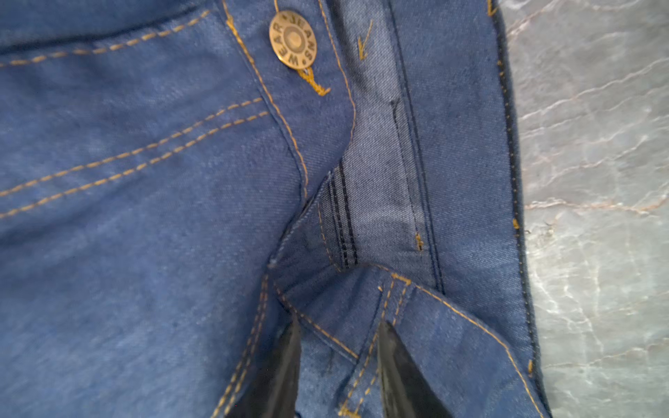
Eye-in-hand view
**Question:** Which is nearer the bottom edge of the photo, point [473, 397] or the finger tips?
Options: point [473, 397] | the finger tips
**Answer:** point [473, 397]

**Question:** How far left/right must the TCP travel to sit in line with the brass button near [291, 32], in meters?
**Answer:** 0.016 m left

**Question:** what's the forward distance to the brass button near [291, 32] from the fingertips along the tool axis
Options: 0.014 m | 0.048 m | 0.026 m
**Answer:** 0.048 m

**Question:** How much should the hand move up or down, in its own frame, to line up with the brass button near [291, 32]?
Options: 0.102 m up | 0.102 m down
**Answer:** 0.102 m up

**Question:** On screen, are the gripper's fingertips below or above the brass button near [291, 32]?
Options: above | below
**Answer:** below

